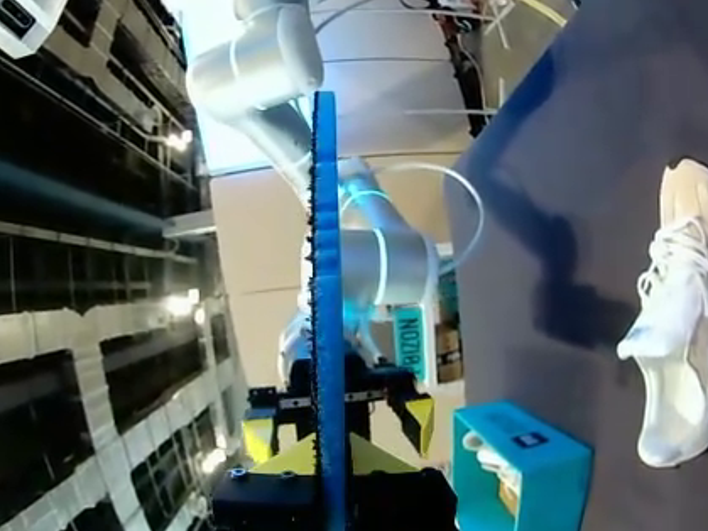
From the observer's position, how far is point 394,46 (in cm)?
232.8

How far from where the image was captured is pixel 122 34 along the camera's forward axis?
13.715 feet

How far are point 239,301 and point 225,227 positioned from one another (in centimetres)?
51.7

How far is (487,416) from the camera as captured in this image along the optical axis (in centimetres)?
68.1

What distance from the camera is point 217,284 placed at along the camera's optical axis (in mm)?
6859

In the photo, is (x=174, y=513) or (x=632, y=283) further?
(x=174, y=513)

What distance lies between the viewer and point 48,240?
333.9 centimetres

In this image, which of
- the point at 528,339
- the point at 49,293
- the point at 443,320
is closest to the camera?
the point at 528,339

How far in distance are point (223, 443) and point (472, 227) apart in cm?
780.4

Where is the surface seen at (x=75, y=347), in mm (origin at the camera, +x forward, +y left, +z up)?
(3618, 3723, -1008)

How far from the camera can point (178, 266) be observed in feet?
20.896

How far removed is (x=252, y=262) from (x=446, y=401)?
1757 mm

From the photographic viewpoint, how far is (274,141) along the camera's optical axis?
0.507 meters

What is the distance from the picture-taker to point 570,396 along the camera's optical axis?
50.2 centimetres

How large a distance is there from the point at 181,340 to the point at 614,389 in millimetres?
7020

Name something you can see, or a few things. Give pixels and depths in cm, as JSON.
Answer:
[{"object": "insole", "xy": [330, 361], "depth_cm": 8.2}]

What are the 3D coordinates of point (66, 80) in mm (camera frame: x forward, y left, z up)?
(3288, 3934, 2764)

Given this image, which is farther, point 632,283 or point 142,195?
point 142,195
